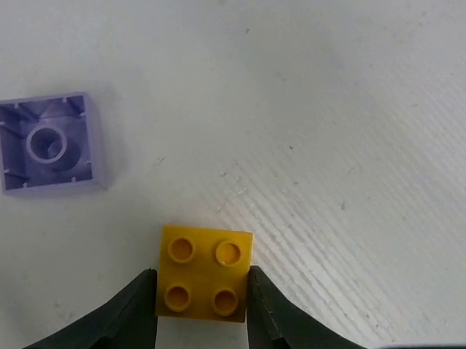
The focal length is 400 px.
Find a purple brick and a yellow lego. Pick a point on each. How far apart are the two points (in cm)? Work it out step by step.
Purple brick: pixel (49, 135), depth ≈ 13.5 cm
Yellow lego: pixel (205, 262), depth ≈ 13.6 cm
Offset across the image ≈ 6.9 cm
Depth offset = 13.6 - 13.5 = 0.1 cm
Total distance = √(offset across the image² + depth offset²) = √(6.9² + 0.1²) = 6.9 cm
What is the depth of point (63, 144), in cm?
13.1
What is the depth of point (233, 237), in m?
0.136
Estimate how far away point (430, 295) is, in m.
0.160
